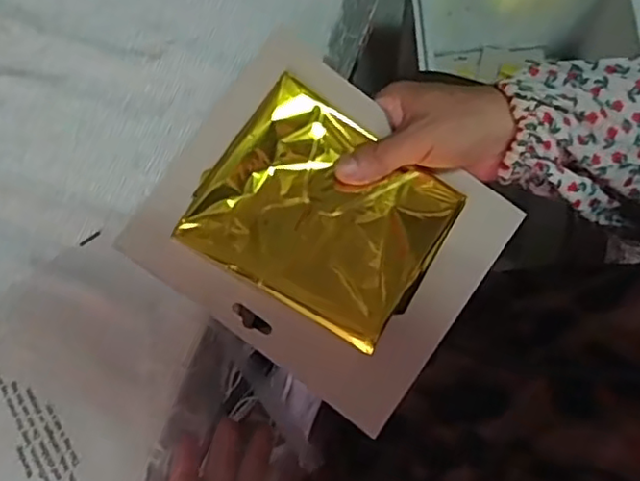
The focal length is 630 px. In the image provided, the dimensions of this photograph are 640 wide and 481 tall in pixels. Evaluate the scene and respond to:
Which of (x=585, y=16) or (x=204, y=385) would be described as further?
(x=585, y=16)

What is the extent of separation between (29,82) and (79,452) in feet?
0.863

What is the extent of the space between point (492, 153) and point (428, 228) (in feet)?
0.191

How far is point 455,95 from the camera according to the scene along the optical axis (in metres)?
0.365

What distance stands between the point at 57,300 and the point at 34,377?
0.154ft

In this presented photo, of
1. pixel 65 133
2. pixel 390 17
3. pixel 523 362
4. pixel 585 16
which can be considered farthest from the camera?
pixel 390 17

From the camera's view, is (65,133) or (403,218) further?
(65,133)

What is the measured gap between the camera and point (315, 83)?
1.267 feet

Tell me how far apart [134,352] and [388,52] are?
1.113 metres

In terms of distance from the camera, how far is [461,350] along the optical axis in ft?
1.242

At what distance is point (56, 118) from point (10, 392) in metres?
0.187

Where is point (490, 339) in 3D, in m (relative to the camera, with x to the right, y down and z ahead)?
(0.099, 0.057, 0.363)

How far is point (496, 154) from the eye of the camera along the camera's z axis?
1.219 ft

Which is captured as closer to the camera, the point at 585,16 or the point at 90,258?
the point at 90,258

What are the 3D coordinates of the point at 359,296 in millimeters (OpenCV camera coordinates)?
(23, 33, 364)

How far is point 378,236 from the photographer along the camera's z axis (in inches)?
14.72

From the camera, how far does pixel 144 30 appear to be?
0.457 meters

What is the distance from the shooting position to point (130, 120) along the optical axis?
0.430 metres

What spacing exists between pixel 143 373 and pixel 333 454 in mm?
158

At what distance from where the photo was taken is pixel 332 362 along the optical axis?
36.3 centimetres

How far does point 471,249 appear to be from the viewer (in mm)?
385

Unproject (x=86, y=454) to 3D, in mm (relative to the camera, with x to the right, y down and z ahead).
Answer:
(-129, 118, 346)

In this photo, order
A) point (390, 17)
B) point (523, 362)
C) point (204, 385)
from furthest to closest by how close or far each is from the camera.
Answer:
point (390, 17) → point (204, 385) → point (523, 362)
